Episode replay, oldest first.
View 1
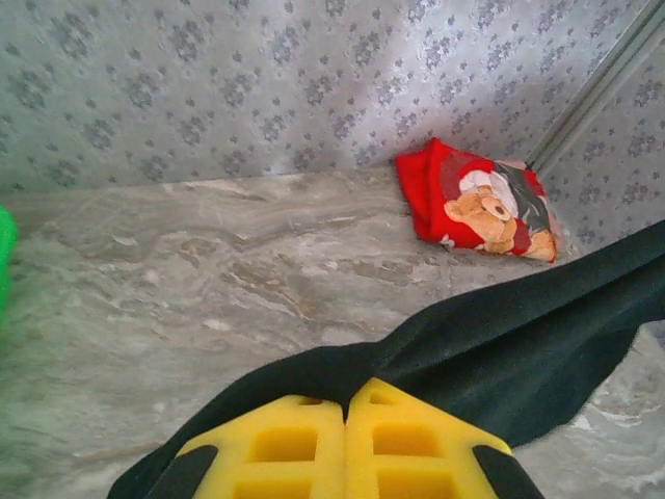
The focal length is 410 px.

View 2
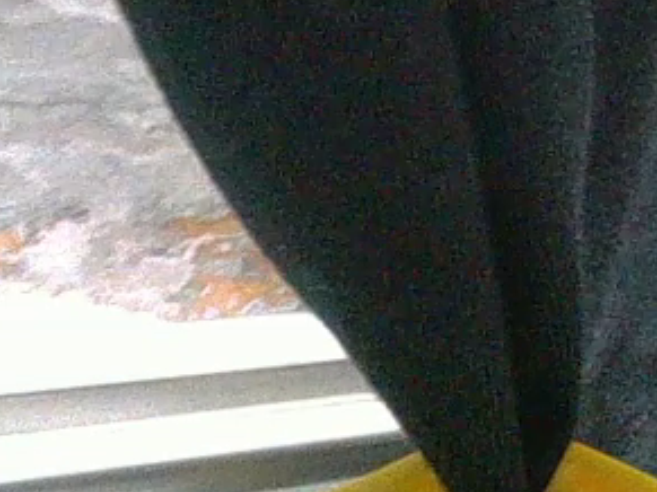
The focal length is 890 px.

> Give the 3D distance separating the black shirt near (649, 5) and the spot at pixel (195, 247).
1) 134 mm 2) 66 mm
2
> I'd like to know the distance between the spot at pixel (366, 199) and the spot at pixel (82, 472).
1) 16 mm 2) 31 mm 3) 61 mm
3
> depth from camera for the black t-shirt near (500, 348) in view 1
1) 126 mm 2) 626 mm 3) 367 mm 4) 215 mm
1
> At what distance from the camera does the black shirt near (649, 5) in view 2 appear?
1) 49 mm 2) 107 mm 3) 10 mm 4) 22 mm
2
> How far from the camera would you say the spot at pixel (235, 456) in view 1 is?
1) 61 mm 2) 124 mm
1
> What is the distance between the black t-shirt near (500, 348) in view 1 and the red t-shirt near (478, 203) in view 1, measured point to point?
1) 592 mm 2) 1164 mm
1
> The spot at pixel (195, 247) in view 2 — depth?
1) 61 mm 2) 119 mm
2
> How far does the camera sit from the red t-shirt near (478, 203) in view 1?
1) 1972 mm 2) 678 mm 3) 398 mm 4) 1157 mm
2
